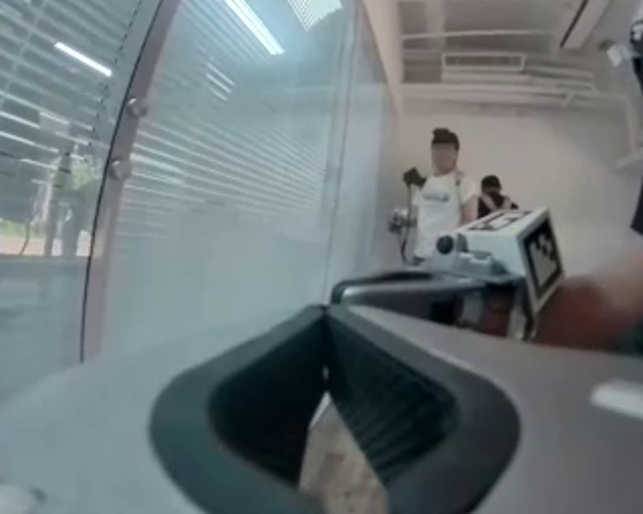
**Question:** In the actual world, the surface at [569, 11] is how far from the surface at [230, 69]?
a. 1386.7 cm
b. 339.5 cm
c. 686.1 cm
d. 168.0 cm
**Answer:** b

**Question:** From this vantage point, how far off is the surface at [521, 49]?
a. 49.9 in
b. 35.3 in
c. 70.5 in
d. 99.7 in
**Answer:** d

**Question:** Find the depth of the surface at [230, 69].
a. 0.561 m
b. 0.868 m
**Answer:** a

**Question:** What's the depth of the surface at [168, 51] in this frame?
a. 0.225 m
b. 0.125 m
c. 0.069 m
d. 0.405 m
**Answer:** d

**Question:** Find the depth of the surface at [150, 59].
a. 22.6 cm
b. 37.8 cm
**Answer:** b

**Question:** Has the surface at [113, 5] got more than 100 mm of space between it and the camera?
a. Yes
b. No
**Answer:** a

